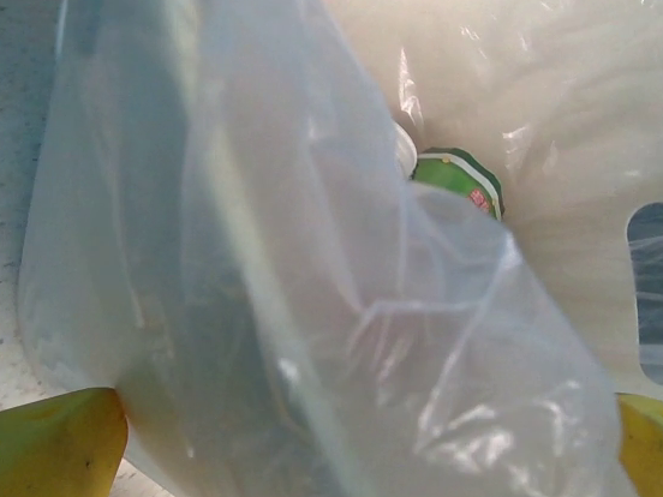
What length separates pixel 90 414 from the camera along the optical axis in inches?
3.33

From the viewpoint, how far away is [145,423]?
0.292 ft

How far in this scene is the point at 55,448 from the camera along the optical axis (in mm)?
76

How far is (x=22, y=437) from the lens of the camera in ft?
0.236

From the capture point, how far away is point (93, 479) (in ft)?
0.282

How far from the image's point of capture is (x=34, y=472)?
2.80 inches
